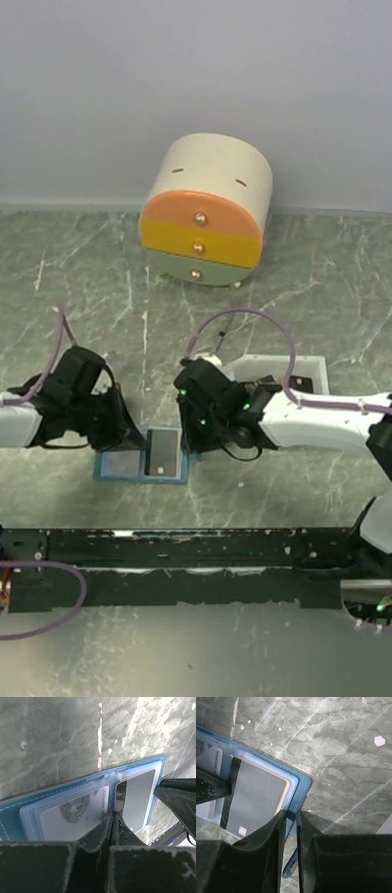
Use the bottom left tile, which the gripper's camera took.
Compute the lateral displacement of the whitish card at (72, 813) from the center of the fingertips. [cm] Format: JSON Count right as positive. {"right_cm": -3.8}
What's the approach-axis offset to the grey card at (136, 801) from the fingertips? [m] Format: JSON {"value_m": 0.026}
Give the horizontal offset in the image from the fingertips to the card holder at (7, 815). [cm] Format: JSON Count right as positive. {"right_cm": -6.8}
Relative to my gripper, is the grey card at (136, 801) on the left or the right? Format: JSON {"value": "right"}
